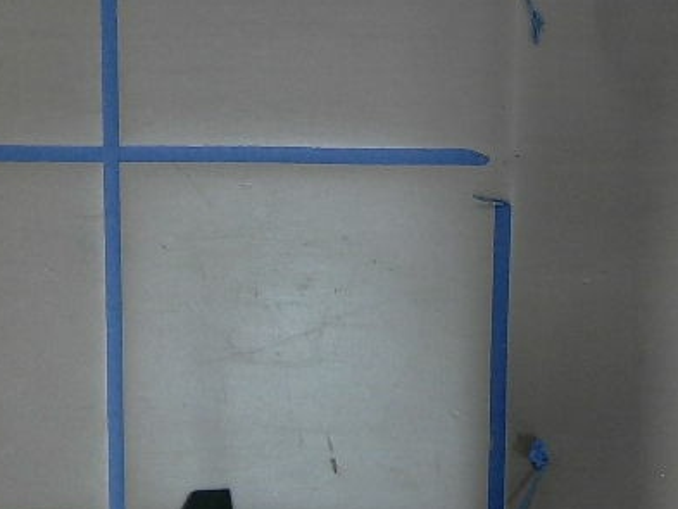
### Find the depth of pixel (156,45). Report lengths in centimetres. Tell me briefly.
The camera is separated from pixel (156,45) by 49.5 centimetres.

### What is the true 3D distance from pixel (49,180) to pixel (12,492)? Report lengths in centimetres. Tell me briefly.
The Euclidean distance from pixel (49,180) to pixel (12,492) measures 20.3 centimetres.

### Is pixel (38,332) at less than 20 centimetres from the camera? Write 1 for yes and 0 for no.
0

